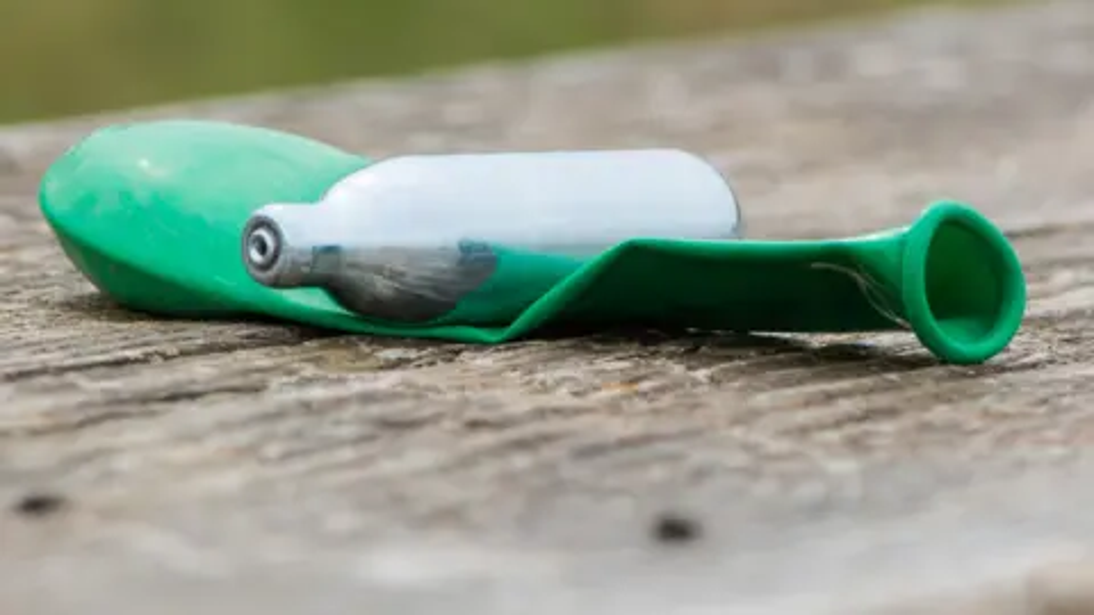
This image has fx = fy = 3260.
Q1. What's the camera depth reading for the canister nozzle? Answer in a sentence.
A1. The canister nozzle appears at a camera distance of 40.3 cm.

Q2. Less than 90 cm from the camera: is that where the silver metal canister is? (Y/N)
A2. Y.

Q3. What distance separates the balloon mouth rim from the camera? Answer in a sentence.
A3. The camera is separated from the balloon mouth rim by 39.4 cm.

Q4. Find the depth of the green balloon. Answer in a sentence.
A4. The depth of the green balloon is 40.0 cm.

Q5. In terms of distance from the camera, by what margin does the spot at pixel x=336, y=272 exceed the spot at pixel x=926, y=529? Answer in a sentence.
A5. Behind the spot at pixel x=926, y=529, at a greater camera distance, sits the spot at pixel x=336, y=272, by 8.2 cm.

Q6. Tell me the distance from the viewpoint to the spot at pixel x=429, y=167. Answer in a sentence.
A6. Along the camera's viewing axis, the spot at pixel x=429, y=167 is 41.4 cm out.

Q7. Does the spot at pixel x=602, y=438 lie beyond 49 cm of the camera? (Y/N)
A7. N.

